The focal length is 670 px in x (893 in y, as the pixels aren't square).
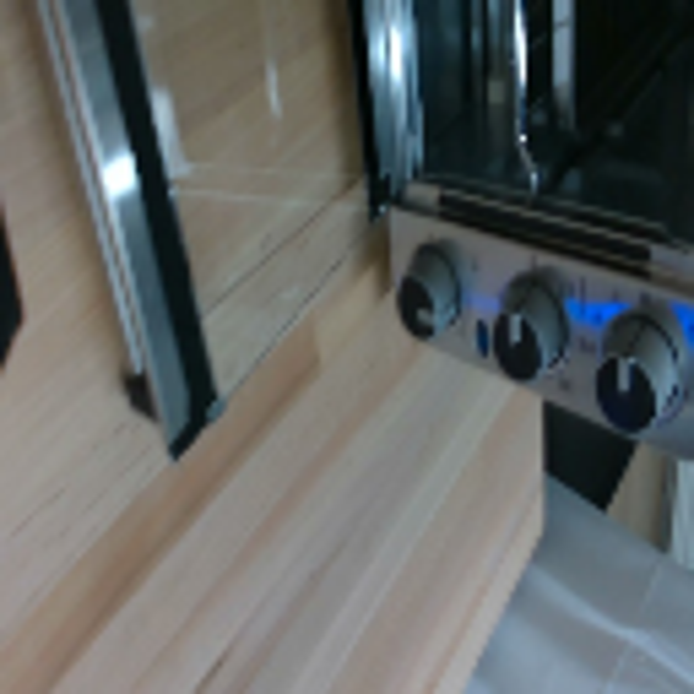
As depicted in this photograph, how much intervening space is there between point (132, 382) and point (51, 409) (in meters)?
0.04

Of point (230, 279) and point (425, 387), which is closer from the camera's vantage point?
point (230, 279)

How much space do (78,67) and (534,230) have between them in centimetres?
23.2

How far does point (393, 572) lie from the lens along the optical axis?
1.761 feet

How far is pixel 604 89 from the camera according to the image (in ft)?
1.37

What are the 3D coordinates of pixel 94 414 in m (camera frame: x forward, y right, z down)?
(0.308, -0.116, 0.024)

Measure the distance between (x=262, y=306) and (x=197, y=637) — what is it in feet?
0.48

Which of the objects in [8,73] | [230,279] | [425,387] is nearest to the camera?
[8,73]

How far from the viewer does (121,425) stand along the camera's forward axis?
12.57 inches

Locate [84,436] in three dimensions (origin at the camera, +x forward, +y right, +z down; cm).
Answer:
(30.6, -12.0, 3.1)

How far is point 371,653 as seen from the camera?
0.53 metres

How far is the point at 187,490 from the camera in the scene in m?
0.36

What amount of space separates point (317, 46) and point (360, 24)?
0.03 metres

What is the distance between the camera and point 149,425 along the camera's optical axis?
33.3 cm

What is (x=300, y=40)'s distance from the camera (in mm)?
358

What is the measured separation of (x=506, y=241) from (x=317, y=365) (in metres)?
0.13

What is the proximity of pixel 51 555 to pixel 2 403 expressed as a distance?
6.0 centimetres

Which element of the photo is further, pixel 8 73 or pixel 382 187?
pixel 382 187

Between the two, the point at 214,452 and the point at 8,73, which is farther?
the point at 214,452

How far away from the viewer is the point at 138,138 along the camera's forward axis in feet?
0.87

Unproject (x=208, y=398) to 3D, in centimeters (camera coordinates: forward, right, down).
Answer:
(31.0, -6.4, 1.8)

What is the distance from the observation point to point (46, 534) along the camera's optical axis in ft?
0.98

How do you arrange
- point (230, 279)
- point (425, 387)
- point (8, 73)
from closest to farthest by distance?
1. point (8, 73)
2. point (230, 279)
3. point (425, 387)
